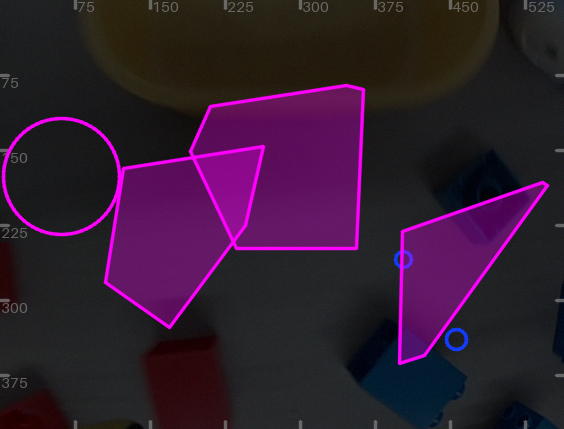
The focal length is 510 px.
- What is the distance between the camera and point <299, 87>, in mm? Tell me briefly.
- Estimated at 230 millimetres.
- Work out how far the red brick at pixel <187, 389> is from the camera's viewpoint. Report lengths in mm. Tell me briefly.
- Somewhere near 192 millimetres.
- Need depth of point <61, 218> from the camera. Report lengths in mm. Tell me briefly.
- About 223 millimetres from the camera.
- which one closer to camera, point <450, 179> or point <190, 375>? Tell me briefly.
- Looks like point <190, 375>.
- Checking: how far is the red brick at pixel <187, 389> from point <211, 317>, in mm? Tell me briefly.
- That's roughly 41 millimetres.
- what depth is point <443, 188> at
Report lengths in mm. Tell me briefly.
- Roughly 228 millimetres from the viewpoint.
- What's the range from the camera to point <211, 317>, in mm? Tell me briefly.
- Looks like 225 millimetres.
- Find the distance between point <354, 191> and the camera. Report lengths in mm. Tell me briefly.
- It's roughly 233 millimetres from the lens.
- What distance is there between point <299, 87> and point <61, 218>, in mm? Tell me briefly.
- Around 129 millimetres.
